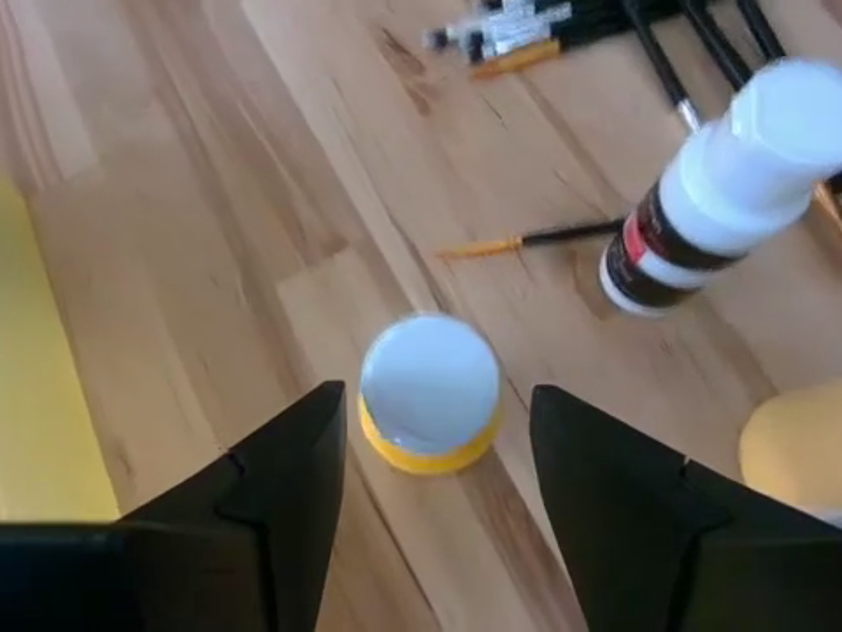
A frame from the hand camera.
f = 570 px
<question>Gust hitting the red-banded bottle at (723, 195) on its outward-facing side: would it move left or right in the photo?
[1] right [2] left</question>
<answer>2</answer>
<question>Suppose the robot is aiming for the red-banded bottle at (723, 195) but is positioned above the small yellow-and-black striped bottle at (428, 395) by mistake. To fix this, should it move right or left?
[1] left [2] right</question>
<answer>2</answer>
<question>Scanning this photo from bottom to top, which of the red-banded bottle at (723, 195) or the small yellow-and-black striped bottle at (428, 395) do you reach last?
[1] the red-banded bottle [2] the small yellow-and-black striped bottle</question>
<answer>1</answer>
